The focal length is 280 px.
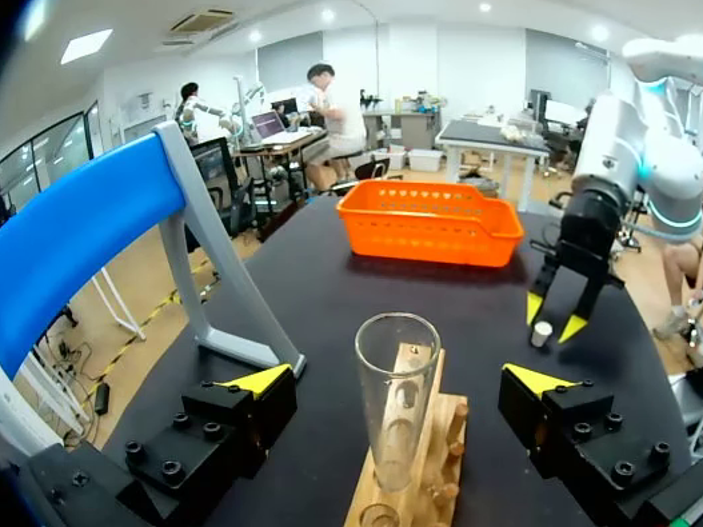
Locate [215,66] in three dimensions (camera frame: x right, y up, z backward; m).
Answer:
(-2.847, 3.791, -4.083)

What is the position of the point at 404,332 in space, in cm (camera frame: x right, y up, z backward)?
(2.2, -3.0, -11.7)

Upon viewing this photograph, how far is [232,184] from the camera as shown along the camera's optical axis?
135.6cm

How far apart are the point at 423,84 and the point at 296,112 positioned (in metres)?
2.62

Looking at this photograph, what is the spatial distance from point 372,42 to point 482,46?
195.2 centimetres

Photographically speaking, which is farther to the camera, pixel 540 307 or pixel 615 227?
pixel 540 307

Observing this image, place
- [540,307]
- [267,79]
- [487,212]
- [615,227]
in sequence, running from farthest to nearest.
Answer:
[267,79]
[487,212]
[540,307]
[615,227]

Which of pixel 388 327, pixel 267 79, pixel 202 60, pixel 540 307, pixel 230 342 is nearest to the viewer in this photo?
pixel 388 327

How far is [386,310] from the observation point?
0.37 m

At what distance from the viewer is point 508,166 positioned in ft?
7.58

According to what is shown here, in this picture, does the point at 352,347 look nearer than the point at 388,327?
No

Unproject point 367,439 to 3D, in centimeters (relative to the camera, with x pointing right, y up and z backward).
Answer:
(0.9, -16.2, -22.6)

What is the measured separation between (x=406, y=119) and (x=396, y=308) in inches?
142.21

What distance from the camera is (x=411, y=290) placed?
1.296 feet

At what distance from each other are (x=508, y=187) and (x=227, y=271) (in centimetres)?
330.3

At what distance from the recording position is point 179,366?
31.3 centimetres

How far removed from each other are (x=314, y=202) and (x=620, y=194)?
649 mm

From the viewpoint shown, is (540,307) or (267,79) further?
(267,79)

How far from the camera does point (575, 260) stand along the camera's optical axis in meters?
0.26

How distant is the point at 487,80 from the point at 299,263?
509.1 cm

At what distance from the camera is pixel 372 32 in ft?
12.76

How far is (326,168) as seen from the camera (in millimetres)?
2530

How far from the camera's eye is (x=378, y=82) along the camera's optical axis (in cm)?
442.2
